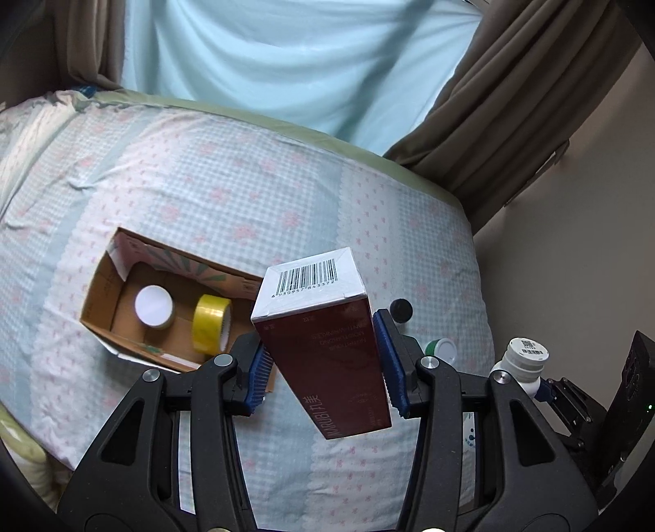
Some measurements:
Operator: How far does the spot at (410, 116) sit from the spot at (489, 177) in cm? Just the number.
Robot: 38.7
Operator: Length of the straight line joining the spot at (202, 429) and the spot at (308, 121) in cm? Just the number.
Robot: 104.2
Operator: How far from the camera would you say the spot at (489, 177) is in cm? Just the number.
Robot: 80.1
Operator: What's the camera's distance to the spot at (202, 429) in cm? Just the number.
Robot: 4.6
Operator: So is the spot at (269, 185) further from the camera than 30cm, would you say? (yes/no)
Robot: Yes
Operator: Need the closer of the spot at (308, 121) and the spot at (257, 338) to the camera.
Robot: spot at (257, 338)
